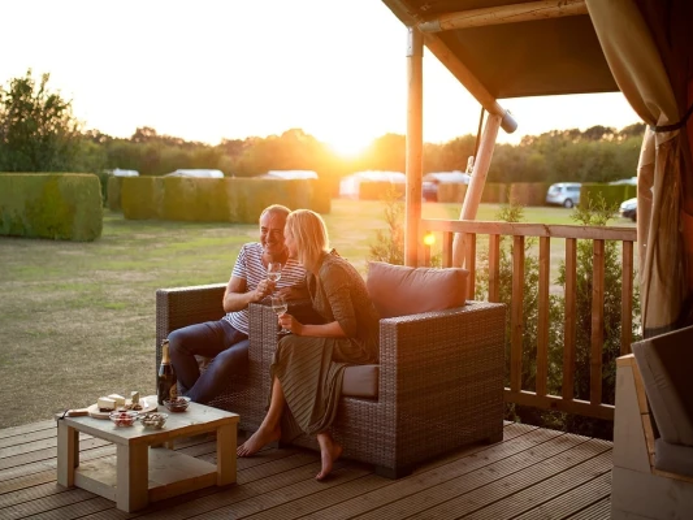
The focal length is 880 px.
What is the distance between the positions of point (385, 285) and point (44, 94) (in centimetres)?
1547

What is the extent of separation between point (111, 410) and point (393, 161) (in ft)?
23.6

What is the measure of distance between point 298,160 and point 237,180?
104 inches

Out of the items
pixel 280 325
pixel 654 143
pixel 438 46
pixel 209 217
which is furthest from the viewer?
pixel 209 217

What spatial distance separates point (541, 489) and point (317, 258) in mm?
1394

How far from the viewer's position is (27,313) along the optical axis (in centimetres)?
890

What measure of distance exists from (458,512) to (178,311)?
1910 mm

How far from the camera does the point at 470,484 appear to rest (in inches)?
146

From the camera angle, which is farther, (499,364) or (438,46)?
(438,46)

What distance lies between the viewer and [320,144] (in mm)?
18306

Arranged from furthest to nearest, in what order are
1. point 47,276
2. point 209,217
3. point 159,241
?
point 209,217
point 159,241
point 47,276

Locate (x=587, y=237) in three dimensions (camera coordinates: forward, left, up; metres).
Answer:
(4.53, -1.24, 0.12)

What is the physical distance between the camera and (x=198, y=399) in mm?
4264

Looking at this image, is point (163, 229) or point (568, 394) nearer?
point (568, 394)

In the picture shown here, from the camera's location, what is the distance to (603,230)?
14.6 feet

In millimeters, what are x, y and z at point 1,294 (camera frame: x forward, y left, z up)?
(10095, 3931, -393)

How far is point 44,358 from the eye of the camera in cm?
691

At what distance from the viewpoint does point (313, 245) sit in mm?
3995

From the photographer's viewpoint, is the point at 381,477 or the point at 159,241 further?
the point at 159,241

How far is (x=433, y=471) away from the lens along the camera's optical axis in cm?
389

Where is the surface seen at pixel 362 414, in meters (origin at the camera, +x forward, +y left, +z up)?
(3.85, -0.07, -0.68)

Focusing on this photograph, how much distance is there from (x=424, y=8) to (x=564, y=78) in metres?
1.12

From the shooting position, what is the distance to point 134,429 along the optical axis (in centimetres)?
338
